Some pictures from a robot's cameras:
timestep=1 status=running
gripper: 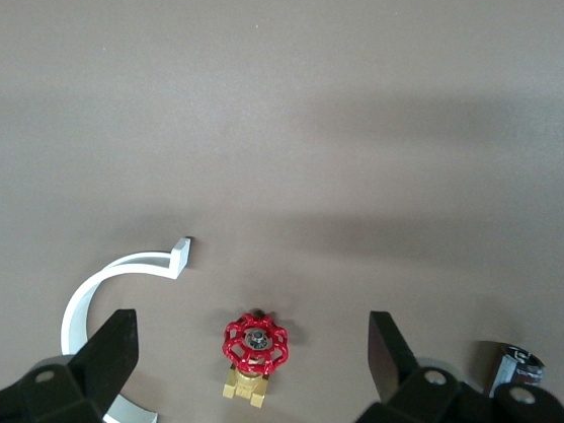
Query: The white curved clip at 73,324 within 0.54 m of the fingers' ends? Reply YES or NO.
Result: YES.
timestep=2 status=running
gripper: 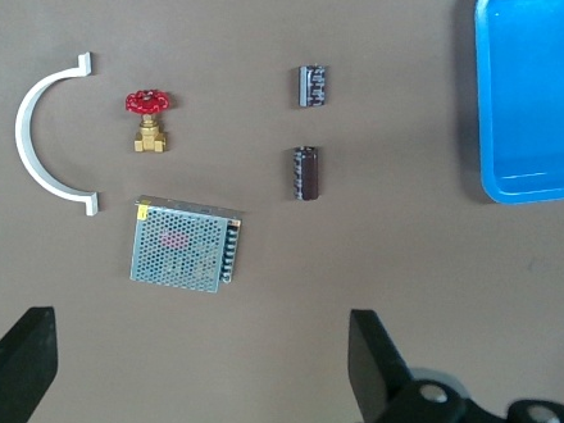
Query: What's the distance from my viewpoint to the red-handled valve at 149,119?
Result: About 0.593 m.
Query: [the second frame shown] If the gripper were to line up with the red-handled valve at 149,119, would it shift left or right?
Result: Left.
